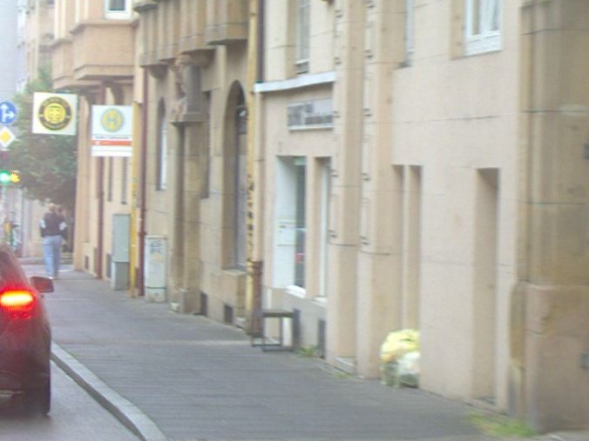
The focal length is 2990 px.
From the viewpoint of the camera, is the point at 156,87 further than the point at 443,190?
Yes

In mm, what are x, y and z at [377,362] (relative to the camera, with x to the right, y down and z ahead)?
(815, 1394, 29472)

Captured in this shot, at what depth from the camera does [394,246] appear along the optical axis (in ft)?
90.4

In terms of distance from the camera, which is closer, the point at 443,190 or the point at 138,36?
the point at 443,190

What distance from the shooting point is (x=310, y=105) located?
3512cm

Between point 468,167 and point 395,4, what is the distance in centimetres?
319

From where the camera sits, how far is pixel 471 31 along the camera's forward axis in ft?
81.2

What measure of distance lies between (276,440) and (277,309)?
1615cm

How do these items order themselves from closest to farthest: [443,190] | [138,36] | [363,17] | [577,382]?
[577,382] → [443,190] → [363,17] → [138,36]

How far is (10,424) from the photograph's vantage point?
22.4m

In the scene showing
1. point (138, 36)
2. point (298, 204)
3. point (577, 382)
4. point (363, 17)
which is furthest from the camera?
point (138, 36)

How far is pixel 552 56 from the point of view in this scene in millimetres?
20724

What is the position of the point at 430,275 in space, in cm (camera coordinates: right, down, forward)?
(121, 48, 2659)

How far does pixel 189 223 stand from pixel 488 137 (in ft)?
89.6

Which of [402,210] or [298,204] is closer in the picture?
[402,210]

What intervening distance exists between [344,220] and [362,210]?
2980mm

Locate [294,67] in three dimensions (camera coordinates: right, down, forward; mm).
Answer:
(-2, -1869, 36788)

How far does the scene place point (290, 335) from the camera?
36.4 meters

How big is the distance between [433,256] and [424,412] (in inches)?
102

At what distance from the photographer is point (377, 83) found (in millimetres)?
29440

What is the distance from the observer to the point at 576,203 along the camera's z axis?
65.7 feet

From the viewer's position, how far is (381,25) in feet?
96.6

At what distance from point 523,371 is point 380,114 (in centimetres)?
728
